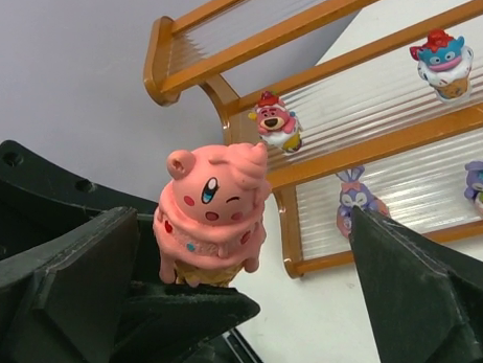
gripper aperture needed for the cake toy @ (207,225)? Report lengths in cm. Approximately 3.7 cm
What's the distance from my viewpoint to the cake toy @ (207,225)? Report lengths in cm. Approximately 12.9 cm
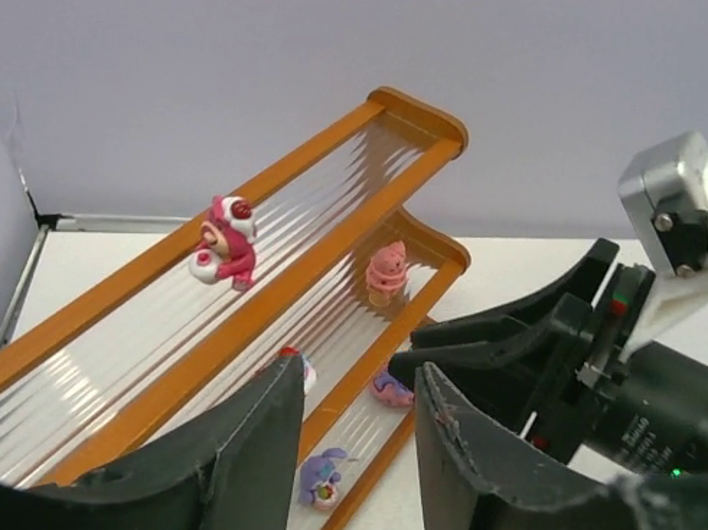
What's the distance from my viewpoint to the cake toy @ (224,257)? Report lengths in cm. Approximately 36.2 cm
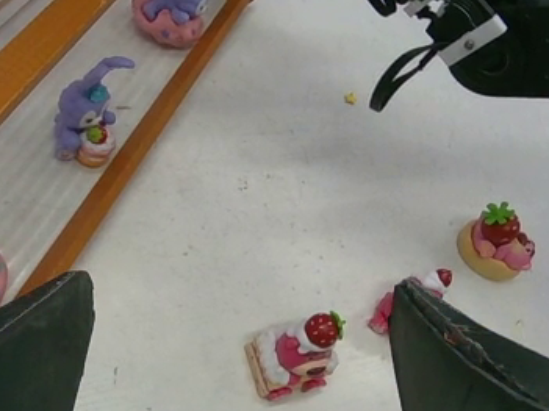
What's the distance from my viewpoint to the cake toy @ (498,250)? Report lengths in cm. Approximately 51.9 cm
